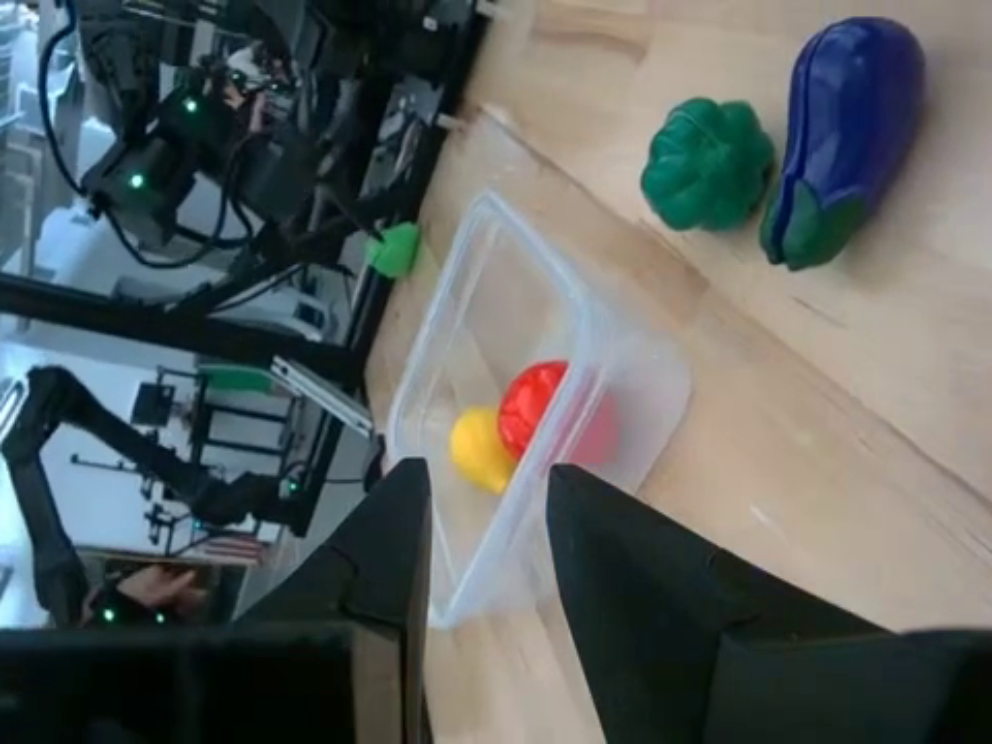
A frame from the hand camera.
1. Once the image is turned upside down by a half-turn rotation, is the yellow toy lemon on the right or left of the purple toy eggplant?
right
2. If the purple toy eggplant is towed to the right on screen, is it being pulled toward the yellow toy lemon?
no
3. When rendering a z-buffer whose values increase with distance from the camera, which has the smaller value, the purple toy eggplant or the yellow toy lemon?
the purple toy eggplant
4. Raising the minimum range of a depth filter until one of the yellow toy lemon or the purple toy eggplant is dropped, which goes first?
the purple toy eggplant
